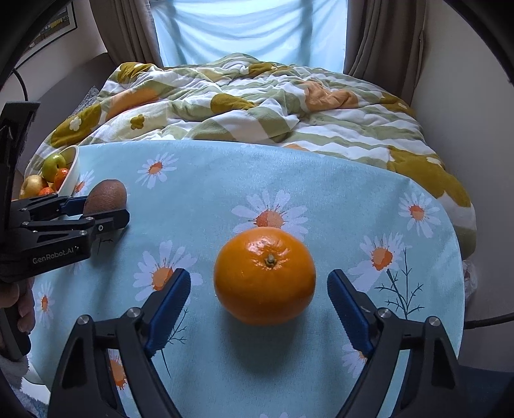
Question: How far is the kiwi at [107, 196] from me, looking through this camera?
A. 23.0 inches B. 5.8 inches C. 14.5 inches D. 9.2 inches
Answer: B

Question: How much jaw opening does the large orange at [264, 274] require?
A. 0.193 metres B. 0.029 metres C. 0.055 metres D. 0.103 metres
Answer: C

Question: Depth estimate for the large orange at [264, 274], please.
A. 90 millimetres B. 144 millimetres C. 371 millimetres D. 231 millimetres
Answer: A

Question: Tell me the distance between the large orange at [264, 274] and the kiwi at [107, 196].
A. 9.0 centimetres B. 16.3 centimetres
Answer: B

